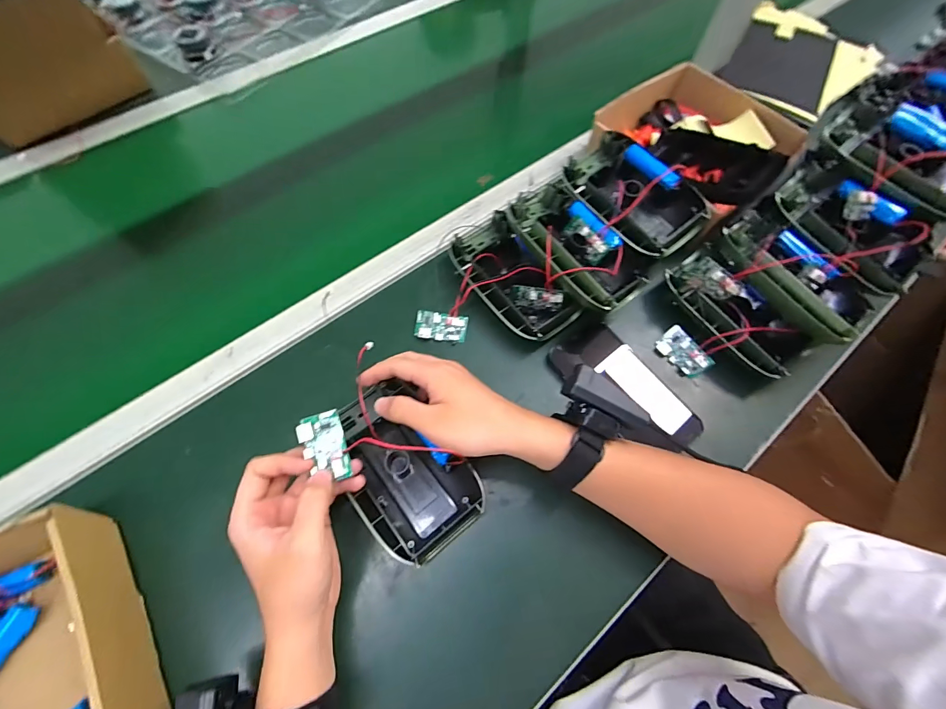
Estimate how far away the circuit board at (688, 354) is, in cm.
44.2
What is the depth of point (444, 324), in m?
0.446
